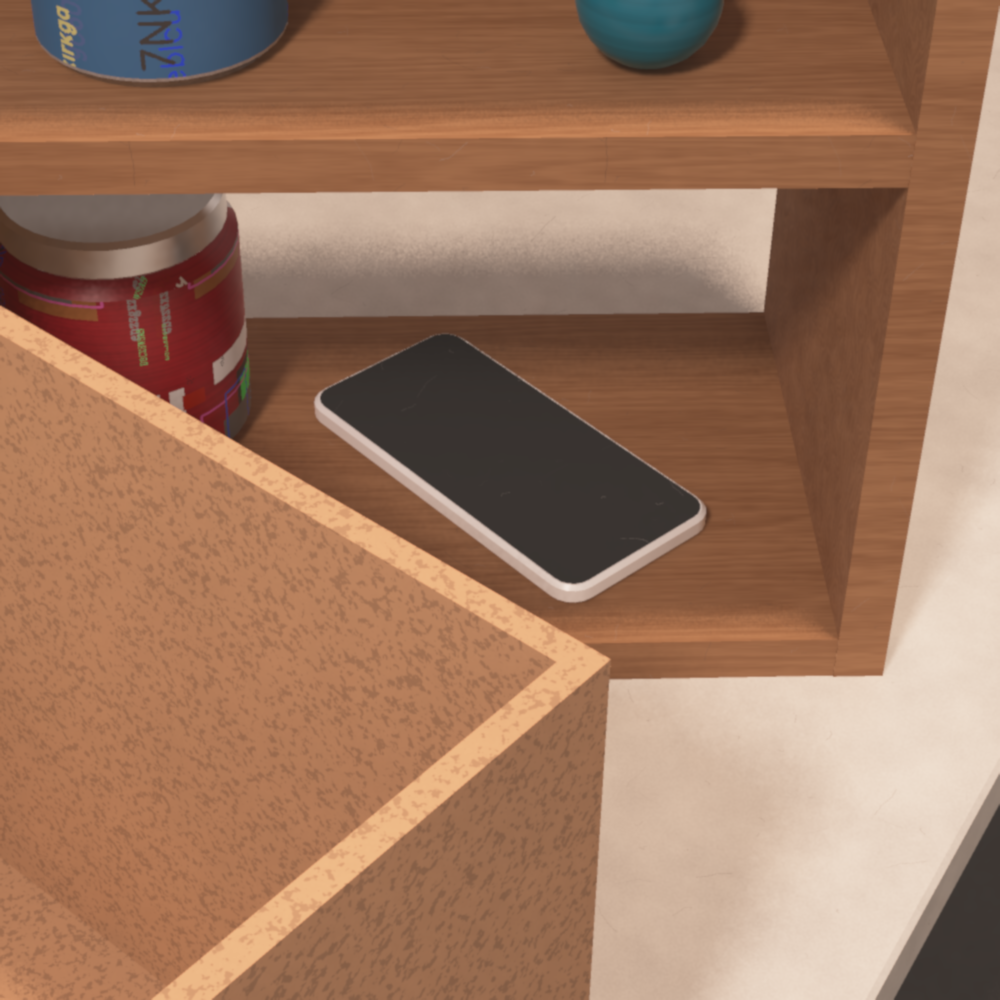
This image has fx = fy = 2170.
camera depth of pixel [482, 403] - 81 centimetres
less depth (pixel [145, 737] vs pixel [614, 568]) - pixel [145, 737]
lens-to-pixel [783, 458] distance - 80 centimetres
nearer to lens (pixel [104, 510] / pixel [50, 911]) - pixel [104, 510]
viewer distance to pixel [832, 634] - 73 centimetres
